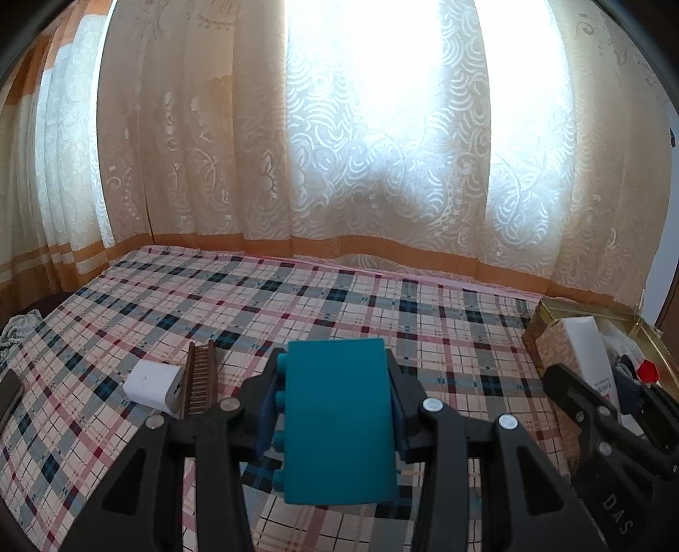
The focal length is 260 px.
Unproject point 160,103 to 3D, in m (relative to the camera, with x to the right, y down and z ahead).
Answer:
(-0.288, -0.313, 0.277)

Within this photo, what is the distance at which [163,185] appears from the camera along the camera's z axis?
1.182 ft

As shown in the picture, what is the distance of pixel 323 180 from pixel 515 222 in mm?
271

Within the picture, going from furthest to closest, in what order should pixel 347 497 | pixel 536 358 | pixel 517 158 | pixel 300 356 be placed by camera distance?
pixel 517 158, pixel 536 358, pixel 300 356, pixel 347 497

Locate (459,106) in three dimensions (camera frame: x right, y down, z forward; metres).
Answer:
(0.149, -0.215, 0.219)

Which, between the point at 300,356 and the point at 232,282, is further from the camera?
the point at 232,282

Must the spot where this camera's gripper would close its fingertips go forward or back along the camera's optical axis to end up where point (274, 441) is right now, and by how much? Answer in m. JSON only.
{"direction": "back", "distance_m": 0.054}

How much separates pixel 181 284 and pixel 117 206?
11.35 inches

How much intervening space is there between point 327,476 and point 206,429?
0.04 meters

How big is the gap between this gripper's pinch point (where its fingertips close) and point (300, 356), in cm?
3.8

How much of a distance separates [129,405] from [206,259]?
0.28 m

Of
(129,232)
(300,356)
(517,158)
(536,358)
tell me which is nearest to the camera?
(300,356)

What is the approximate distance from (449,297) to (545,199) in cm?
20.1

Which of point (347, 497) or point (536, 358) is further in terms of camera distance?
point (536, 358)

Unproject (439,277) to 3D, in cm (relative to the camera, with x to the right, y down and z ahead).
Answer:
(15.1, -1.8, 34.4)

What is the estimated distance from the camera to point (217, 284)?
322mm

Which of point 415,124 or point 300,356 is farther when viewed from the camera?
point 415,124

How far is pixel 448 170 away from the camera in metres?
0.27

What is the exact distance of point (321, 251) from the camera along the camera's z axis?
37.7 cm

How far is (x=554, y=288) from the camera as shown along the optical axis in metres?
0.32

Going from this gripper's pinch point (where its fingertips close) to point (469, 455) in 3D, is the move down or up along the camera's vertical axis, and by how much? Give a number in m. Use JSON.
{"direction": "down", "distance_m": 0.019}

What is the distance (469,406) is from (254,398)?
0.17 metres

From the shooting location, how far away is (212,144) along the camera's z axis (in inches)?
12.39

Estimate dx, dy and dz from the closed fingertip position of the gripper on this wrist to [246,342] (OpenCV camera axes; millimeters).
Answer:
(-81, 14, 102)

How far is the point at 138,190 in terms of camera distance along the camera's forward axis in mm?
371

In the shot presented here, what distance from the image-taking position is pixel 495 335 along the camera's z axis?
0.814 ft

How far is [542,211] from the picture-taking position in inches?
10.05
